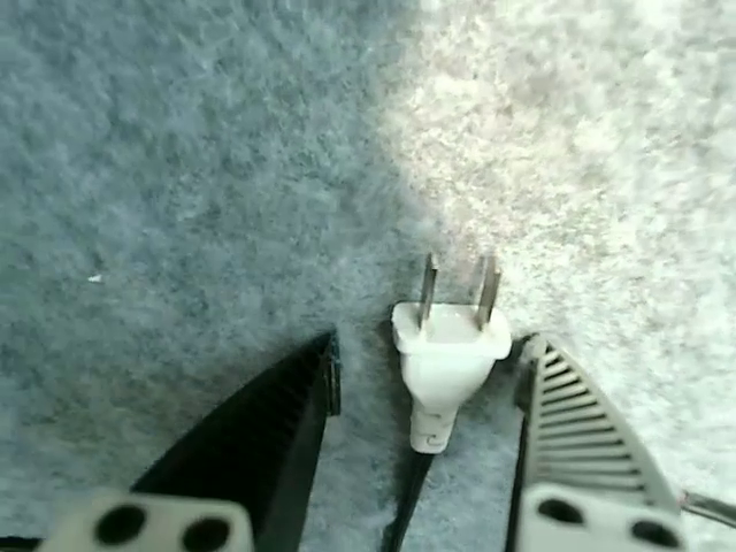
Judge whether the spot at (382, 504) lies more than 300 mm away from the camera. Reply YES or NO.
NO
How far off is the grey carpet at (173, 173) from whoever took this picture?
10.0 cm
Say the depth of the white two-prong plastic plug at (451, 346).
10.5 cm
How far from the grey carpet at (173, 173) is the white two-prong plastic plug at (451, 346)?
6.4 cm
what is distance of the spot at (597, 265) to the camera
10.3 cm
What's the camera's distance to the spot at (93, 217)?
10.6 cm
